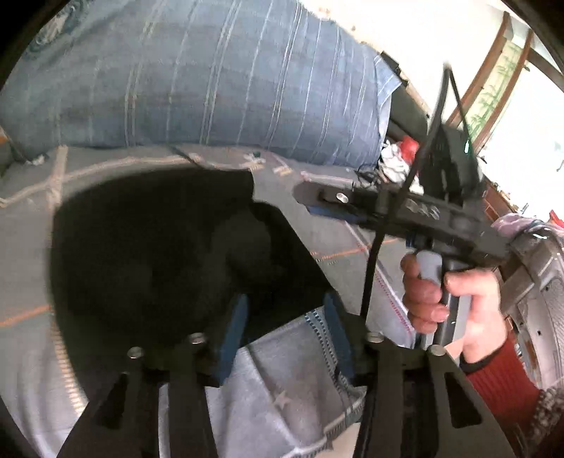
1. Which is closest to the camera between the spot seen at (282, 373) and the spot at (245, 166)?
The spot seen at (282, 373)
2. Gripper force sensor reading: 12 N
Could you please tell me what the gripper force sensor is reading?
The gripper force sensor is reading 12 N.
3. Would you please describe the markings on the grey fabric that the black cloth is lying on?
It has star shapes and stitched-looking lines on it.
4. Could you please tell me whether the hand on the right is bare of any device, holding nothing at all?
No, it isn't.
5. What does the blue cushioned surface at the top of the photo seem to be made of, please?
Denim-like fabric
